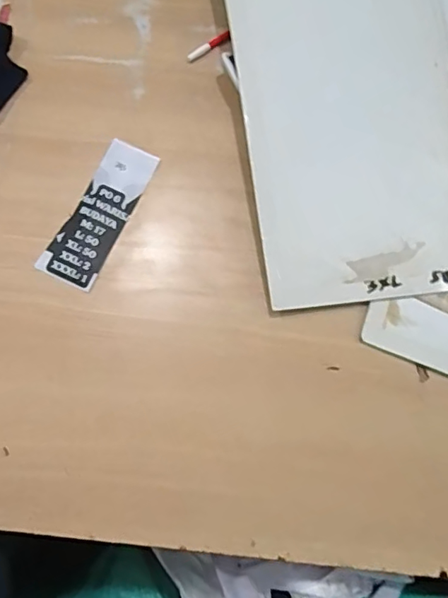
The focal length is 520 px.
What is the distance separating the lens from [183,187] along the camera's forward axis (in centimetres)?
68.6

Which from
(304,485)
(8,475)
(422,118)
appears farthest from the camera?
(422,118)

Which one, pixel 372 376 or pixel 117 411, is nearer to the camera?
pixel 117 411

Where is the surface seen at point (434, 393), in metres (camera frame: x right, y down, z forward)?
(0.245, 0.110, 0.697)

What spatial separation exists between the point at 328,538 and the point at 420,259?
35.2 centimetres

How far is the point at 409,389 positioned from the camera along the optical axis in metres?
0.692

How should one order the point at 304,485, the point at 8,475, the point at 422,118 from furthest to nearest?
the point at 422,118 > the point at 304,485 > the point at 8,475

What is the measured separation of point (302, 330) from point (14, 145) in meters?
0.451

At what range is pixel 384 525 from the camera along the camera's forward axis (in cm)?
65.3

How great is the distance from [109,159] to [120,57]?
0.544ft

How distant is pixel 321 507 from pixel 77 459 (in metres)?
0.285

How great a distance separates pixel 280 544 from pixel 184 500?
11.6cm

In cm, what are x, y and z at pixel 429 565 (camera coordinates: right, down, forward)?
(21.8, 29.2, 65.2)

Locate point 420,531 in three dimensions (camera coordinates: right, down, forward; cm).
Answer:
(21.2, 25.9, 65.9)

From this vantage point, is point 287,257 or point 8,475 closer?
point 8,475

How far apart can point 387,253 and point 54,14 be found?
1.900ft

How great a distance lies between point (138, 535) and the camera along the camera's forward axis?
1.942 feet

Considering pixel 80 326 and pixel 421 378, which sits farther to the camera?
pixel 421 378

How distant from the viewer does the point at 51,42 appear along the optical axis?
0.695 meters

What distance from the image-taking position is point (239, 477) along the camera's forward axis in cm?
62.3

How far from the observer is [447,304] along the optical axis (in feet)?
2.332

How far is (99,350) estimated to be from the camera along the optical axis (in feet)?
2.072

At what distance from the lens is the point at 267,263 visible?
0.684 m
